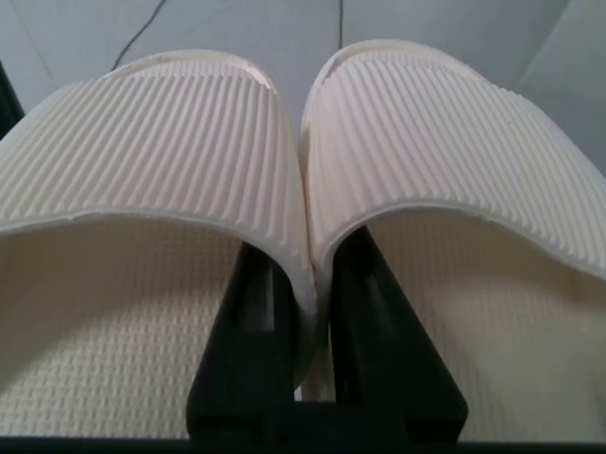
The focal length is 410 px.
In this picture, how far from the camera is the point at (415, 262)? Maybe 13.1 centimeters.
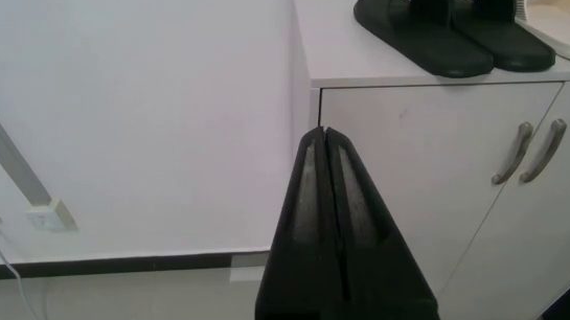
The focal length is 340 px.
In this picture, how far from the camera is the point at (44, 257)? Maybe 97.3 centimeters.
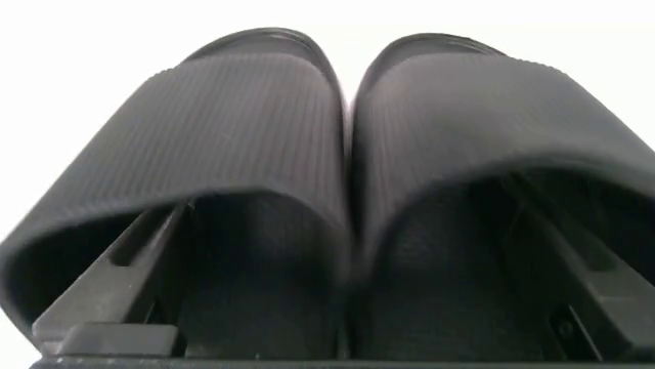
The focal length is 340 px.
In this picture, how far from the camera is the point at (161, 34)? Maybe 18.9 centimeters.
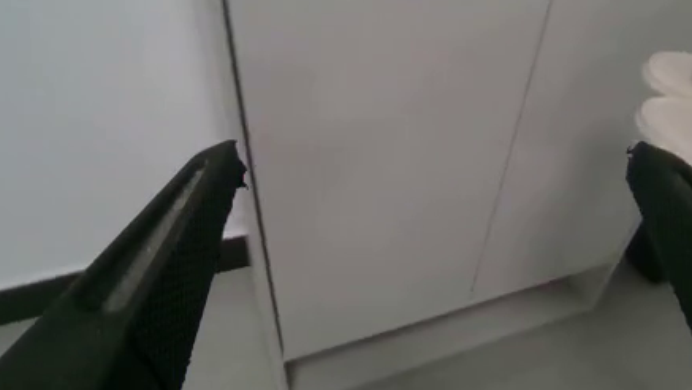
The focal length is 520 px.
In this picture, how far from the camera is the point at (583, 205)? Maybe 66.4 centimeters.
